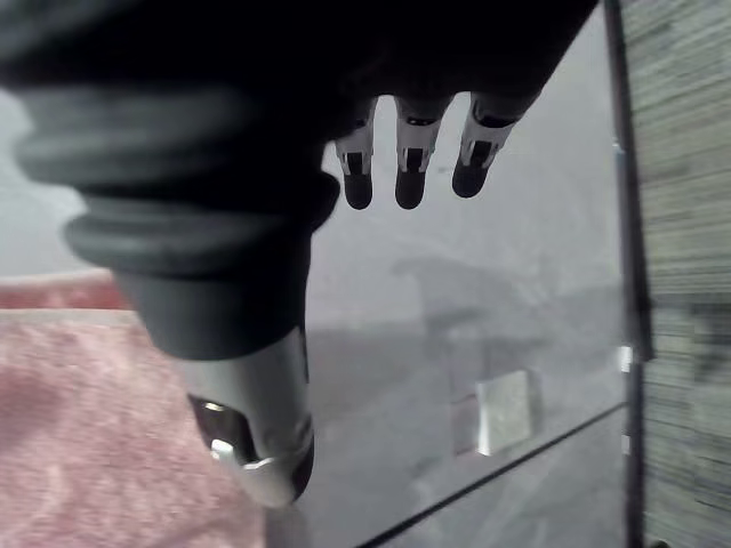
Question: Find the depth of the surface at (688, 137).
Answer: 0.546 m

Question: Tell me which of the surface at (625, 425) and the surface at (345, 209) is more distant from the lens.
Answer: the surface at (625, 425)

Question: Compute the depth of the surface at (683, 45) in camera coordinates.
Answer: 0.534 m

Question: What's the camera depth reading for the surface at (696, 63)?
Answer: 0.523 m

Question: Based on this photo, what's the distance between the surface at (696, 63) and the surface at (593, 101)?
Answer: 0.206 m

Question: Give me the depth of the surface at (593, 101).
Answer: 0.499 m

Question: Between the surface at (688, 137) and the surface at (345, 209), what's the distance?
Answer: 0.625 m

